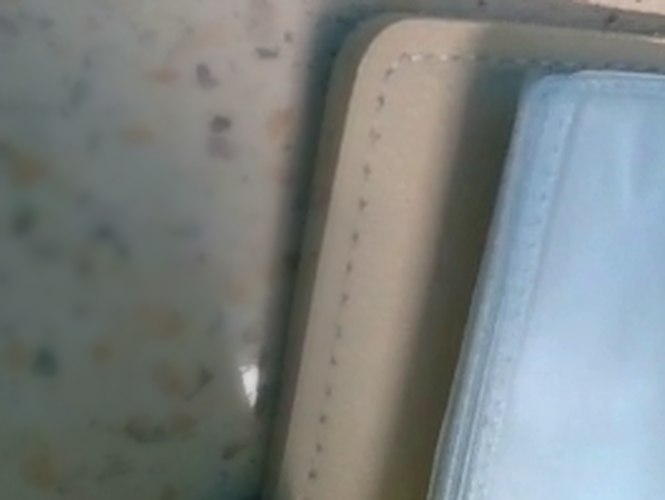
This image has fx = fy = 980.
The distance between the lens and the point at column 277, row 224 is three inches.
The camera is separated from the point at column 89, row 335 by three inches.
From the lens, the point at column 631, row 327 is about four inches away.
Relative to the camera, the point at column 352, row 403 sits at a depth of four inches.
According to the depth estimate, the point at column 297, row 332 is three inches from the camera.
